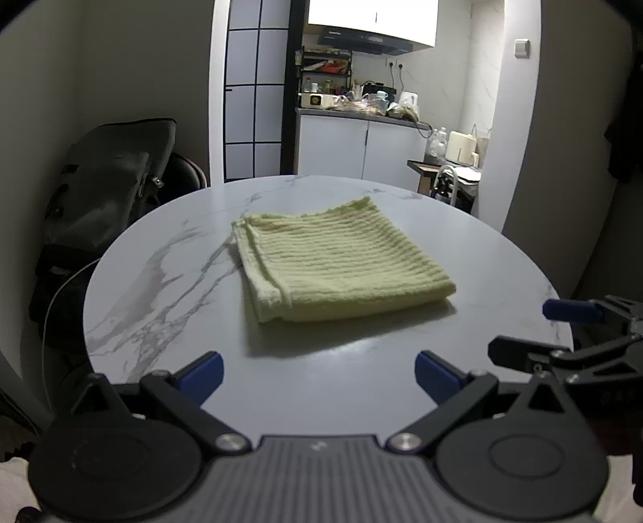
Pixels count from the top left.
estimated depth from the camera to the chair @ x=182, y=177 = 716 mm
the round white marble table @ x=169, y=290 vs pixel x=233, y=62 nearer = the round white marble table @ x=169, y=290
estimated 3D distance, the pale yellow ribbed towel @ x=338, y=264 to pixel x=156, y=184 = 598 mm
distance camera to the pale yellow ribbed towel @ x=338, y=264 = 273 mm
